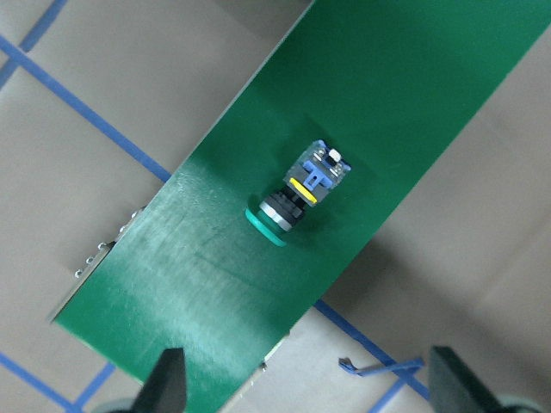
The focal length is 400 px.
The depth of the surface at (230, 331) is 319 mm.
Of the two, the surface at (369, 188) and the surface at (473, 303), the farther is the surface at (473, 303).
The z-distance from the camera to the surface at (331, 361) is 405 mm.
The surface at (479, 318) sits 409 mm from the camera.
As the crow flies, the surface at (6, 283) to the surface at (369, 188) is 347 mm.
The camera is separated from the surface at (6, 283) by 376 mm.
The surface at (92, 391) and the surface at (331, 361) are 240 mm apart.
